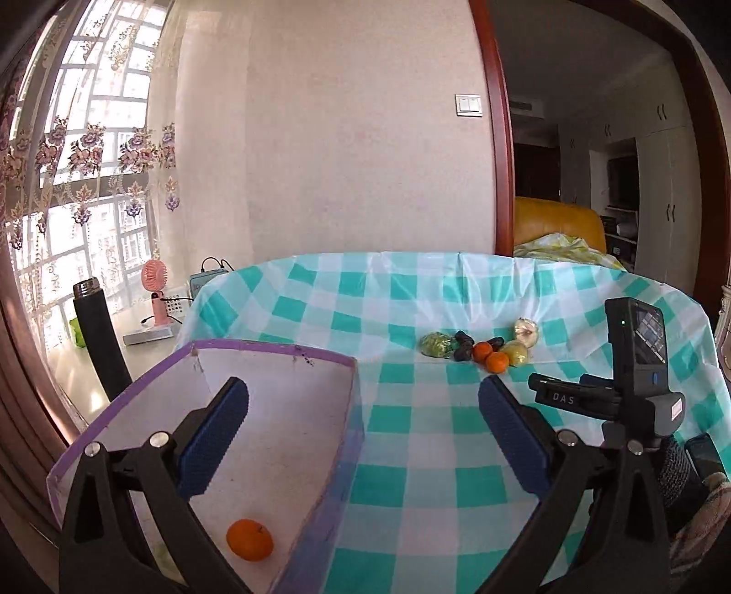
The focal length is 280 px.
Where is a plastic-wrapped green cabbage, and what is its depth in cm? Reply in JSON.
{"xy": [437, 345], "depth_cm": 50.8}
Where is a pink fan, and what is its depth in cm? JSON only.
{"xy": [153, 271], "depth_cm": 61.3}
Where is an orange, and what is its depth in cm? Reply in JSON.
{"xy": [498, 362], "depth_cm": 43.4}
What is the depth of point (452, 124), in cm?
78.8
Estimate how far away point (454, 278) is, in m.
0.589
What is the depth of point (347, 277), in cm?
63.0
